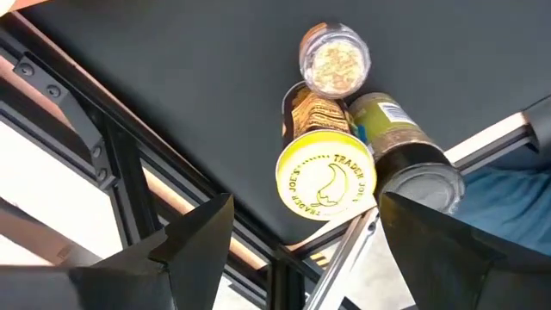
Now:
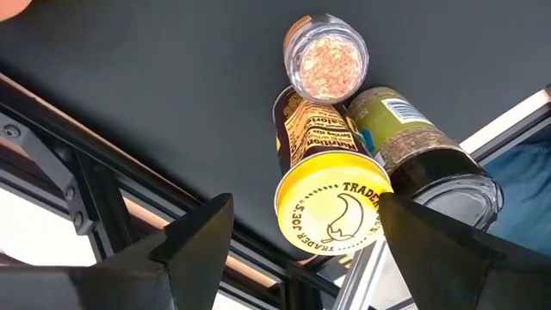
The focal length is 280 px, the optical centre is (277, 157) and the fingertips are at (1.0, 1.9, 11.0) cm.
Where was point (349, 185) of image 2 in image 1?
[338, 157]
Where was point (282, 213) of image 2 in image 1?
[281, 175]
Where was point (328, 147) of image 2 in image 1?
[325, 127]
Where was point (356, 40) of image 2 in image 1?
[362, 47]
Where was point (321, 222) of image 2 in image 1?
[312, 187]
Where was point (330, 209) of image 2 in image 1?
[320, 176]
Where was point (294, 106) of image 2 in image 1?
[302, 98]
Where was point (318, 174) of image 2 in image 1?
[315, 146]
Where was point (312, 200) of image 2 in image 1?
[307, 166]
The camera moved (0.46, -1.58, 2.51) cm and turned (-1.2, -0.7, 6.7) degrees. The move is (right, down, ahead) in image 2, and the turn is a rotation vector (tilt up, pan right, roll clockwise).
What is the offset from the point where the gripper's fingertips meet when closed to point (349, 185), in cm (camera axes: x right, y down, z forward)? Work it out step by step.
Same point in image 1: (338, 157)
Lens distortion: small
Without the rotation = (338, 157) rotated by (1.2, 0.7, -6.7) degrees = (341, 144)
Shift in y = 144 - 185 = -41 px
Pixels from centre = 144 - 157 = -13 px
Depth = (focal length · move down - pixels from centre · move ahead) / shift = (280 · (-1.58) - (-13) · 2.51) / (-41) = (-442.4 - (-32.63)) / (-41) = -409.77 / (-41) = 10.0 cm
Right of the camera = (x - centre x) · depth / focal length = (349 - 277) · 10.0 / 280 = 2.6 cm
Down from the camera = (y - centre y) · depth / focal length = (185 - 157) · 10.0 / 280 = 1.0 cm
From the fingertips = (right, down, depth) - fingertips = (2.6, 1.0, 10.0) - (1.0, 1.9, 11.0) = (1.6, -0.9, -1.0) cm
Would the fingertips close on that exact spot? maybe
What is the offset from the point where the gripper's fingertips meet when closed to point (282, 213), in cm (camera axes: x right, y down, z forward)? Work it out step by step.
Same point in image 1: (281, 175)
Lens distortion: small
Without the rotation = (281, 175) rotated by (1.2, 0.7, -6.7) degrees = (286, 168)
Shift in y = 168 - 213 = -45 px
Pixels from centre = 168 - 157 = 11 px
Depth = (focal length · move down - pixels from centre · move ahead) / shift = (280 · (-1.58) - 11 · 2.51) / (-45) = (-442.4 - 27.61) / (-45) = -470.01 / (-45) = 10.4 cm
Right of the camera = (x - centre x) · depth / focal length = (282 - 277) · 10.4 / 280 = 0.2 cm
Down from the camera = (y - centre y) · depth / focal length = (213 - 157) · 10.4 / 280 = 2.1 cm
From the fingertips = (right, down, depth) - fingertips = (0.2, 2.1, 10.4) - (1.0, 1.9, 11.0) = (-0.8, 0.2, -0.6) cm
Would the fingertips close on that exact spot? yes
